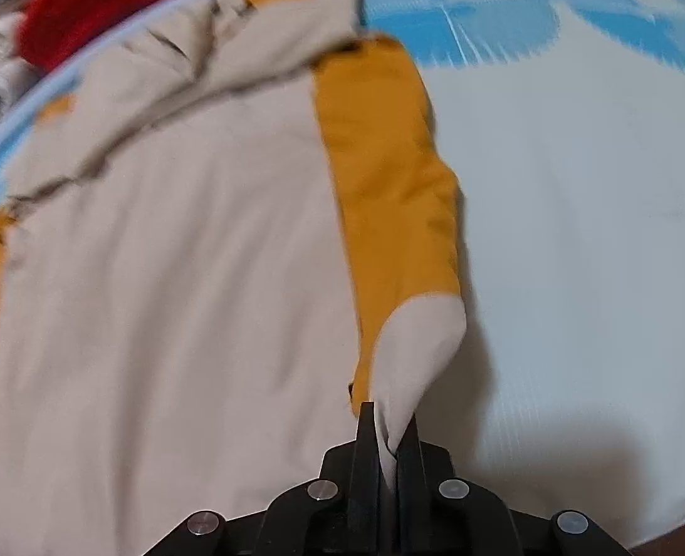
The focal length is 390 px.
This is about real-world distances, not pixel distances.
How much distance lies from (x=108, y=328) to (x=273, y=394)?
15.7cm

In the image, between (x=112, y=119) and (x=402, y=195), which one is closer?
(x=402, y=195)

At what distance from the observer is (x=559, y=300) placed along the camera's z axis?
203 mm

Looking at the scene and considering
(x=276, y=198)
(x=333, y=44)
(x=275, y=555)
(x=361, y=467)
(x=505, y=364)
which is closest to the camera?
(x=275, y=555)

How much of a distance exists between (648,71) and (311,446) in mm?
476

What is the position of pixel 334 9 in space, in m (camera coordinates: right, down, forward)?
(-0.018, -0.314, 0.370)

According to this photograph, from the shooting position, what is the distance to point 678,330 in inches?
6.80

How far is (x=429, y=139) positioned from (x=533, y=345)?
0.157 meters

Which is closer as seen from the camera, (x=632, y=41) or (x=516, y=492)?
(x=516, y=492)

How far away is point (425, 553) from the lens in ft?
0.194

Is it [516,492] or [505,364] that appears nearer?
[516,492]

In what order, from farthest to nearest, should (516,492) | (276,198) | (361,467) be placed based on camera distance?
(276,198) > (516,492) > (361,467)

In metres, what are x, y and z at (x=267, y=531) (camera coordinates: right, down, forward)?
(-0.016, 0.049, 0.063)

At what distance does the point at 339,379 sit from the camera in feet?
0.675

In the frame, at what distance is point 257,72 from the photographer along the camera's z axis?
0.361m

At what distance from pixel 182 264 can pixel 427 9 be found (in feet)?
1.307

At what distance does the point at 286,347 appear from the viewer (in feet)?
0.726

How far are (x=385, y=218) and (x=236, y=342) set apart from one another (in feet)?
0.384

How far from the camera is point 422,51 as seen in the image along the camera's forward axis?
33.6 cm

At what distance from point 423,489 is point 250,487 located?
147 mm

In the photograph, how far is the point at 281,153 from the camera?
295mm

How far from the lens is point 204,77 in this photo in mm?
377

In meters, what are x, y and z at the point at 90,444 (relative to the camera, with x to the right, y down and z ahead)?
(-0.193, 0.117, 0.224)
